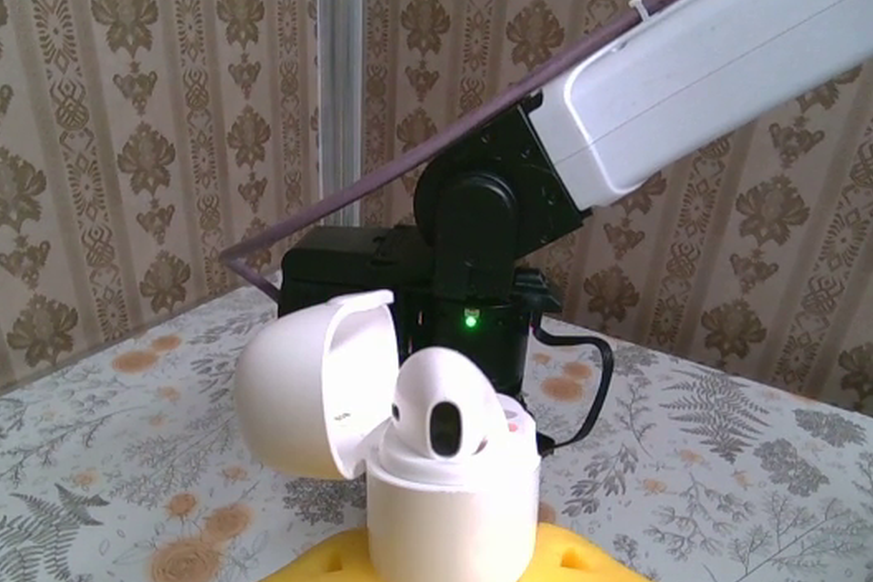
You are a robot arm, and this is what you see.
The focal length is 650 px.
Q: Looking through the camera, how would the earbud at <447, 405> have to move, left/right, up/down and forward/back, to end up at the lid at <318, 369>? Answer in millimeters.
A: 14 left, then 4 up, then 1 back
Q: In terms of width, is the earbud larger than 30 mm? (yes/no)
A: No
